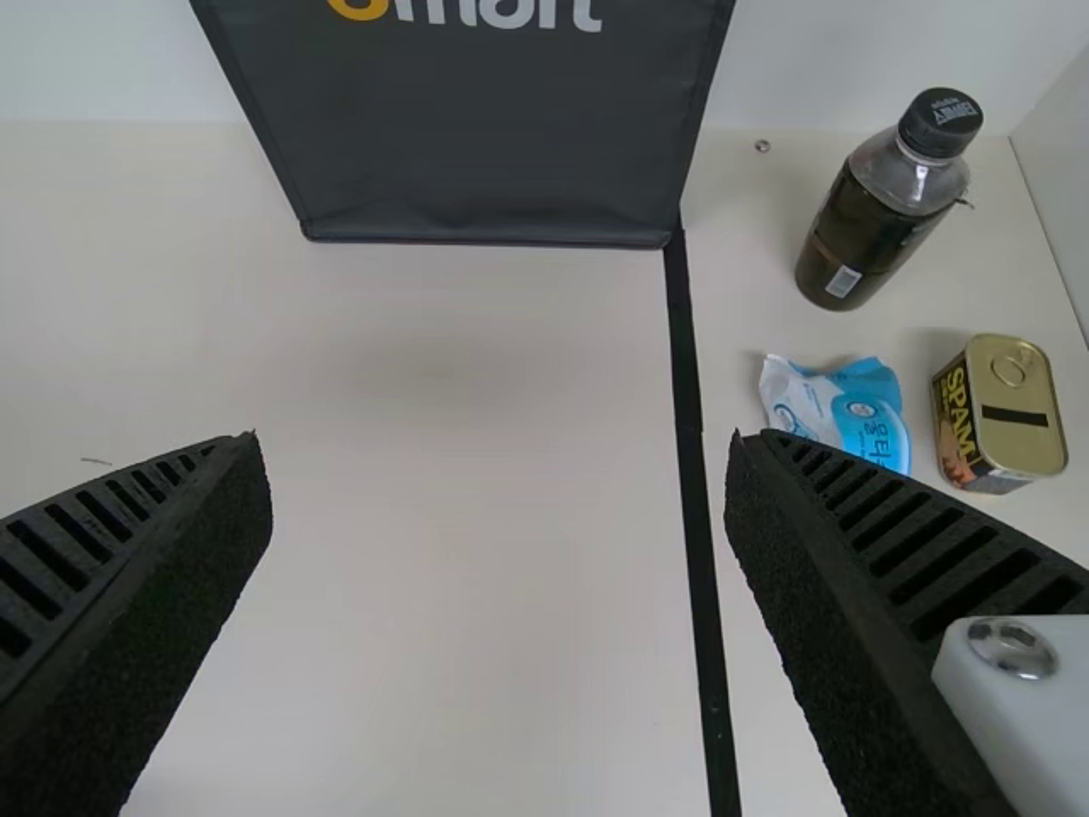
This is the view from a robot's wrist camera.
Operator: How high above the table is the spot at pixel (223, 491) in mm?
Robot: 339 mm.
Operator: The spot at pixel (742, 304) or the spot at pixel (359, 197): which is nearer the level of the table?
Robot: The spot at pixel (742, 304).
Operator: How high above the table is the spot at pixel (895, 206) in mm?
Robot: 117 mm.
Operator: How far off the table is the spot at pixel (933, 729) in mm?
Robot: 367 mm.
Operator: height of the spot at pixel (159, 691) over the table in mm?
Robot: 346 mm.
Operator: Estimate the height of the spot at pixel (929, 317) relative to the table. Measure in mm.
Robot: 0 mm.
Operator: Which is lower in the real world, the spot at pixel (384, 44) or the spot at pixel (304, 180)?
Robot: The spot at pixel (304, 180).
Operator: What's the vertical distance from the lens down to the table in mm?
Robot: 433 mm.
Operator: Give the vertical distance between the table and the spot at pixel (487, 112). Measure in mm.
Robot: 124 mm.
